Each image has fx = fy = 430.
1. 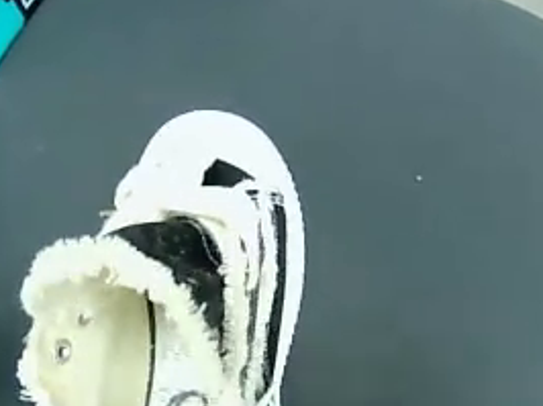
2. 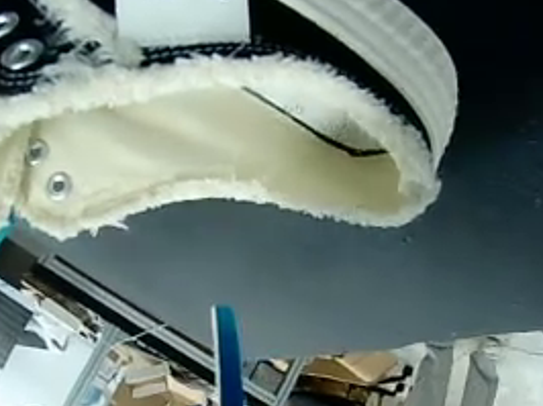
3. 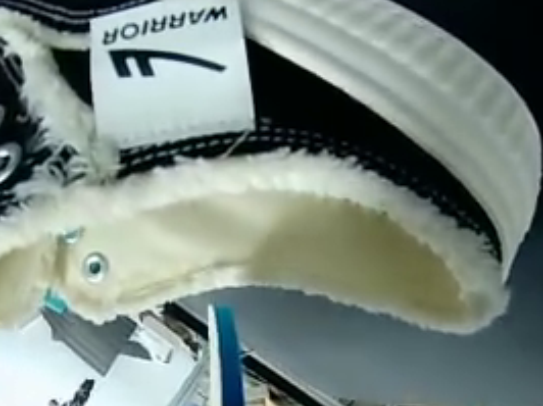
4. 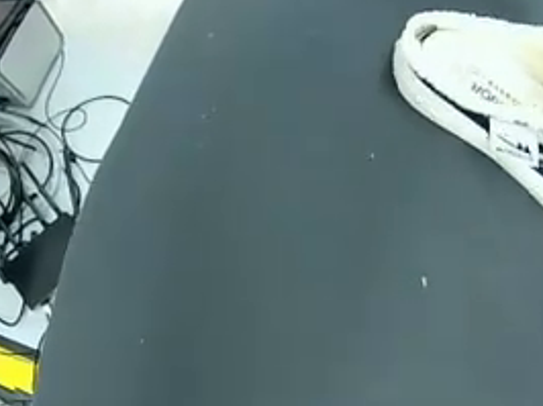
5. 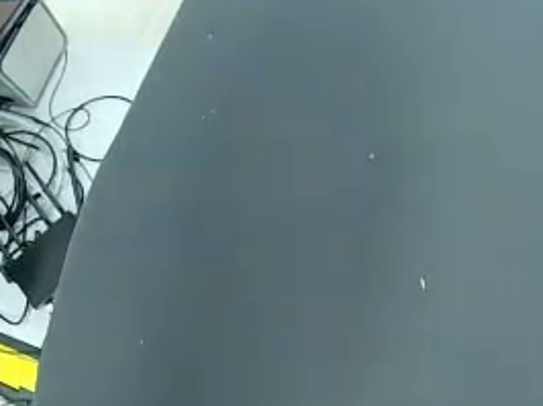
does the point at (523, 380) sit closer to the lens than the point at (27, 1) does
Yep

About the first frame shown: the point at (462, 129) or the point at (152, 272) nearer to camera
The point at (152, 272)

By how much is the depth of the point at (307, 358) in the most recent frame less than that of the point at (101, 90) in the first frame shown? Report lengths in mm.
64 millimetres

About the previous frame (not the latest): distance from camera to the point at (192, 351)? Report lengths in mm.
249 millimetres

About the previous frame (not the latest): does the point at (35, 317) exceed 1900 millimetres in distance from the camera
Nope

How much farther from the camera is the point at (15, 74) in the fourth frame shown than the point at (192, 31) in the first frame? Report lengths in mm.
516 millimetres

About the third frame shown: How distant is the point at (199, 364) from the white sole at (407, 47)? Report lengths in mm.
1443 millimetres

